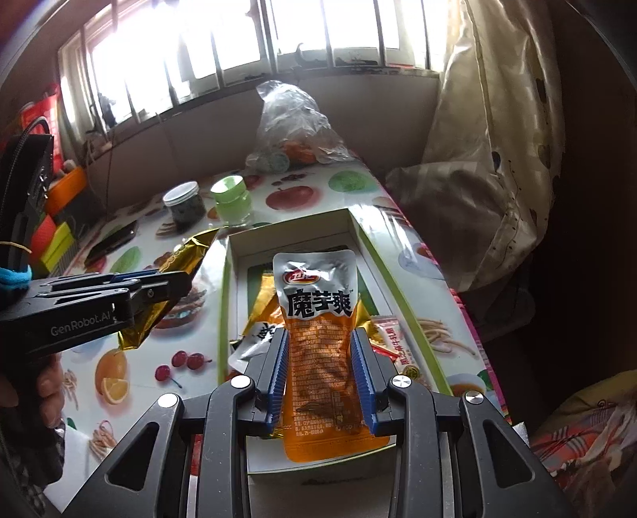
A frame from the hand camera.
spatial distance the surface at (423,323) to the orange pouch near (319,326) (millimeters): 116
